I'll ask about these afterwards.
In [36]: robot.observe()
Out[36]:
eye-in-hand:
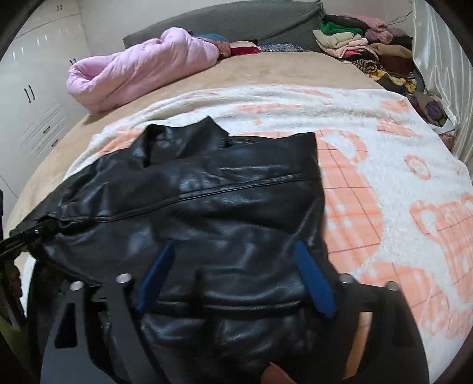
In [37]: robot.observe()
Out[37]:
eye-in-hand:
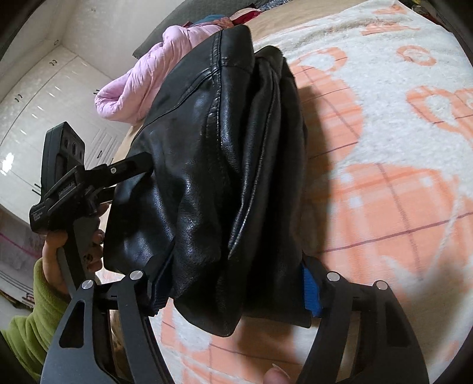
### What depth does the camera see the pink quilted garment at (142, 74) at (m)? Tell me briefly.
0.717 meters.

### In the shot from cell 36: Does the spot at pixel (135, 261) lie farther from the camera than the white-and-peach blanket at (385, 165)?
no

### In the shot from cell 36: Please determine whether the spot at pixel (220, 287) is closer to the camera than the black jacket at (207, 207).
yes

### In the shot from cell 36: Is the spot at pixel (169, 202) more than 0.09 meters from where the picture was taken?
yes

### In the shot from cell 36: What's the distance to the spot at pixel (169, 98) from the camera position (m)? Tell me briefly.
Maybe 0.461 meters.

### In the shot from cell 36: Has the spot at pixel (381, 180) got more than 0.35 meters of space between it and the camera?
no

